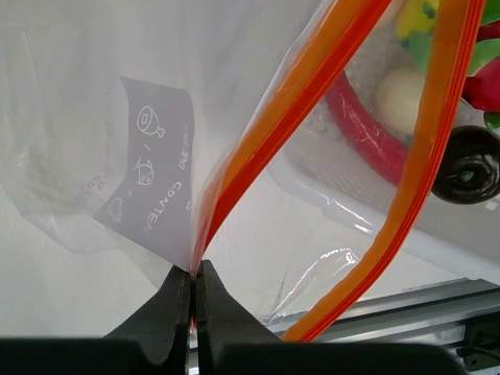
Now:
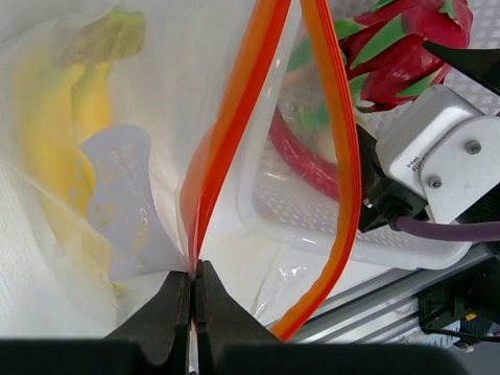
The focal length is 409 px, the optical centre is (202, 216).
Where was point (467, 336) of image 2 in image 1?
out of view
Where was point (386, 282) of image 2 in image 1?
[435, 298]
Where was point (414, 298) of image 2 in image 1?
[463, 324]
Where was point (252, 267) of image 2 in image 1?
[275, 244]
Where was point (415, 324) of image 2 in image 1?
[458, 355]
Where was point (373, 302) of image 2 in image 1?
[412, 318]
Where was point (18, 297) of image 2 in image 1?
[1, 217]
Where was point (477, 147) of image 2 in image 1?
moved
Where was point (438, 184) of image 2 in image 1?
moved
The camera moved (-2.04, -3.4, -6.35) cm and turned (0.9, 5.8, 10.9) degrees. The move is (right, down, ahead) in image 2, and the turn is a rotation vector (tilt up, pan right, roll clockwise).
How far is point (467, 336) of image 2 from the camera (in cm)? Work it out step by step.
Match in image 1: out of view, so can't triangulate
Depth ≈ 58.3 cm
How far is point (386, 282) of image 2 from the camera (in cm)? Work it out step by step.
Match in image 1: (435, 298)
Lens distortion: small
Without the rotation = (435, 298) rotated by (-0.9, -5.8, -10.9) degrees = (395, 261)
Shift in y = 261 - 282 = -21 px
Pixels from centre = 261 - 216 = 45 px
Depth = (focal length · move down - pixels from centre · move ahead) / shift = (409 · (-3.4) - 45 · (-6.35)) / (-21) = (-1390.6 - (-285.75)) / (-21) = -1104.85 / (-21) = 52.6 cm
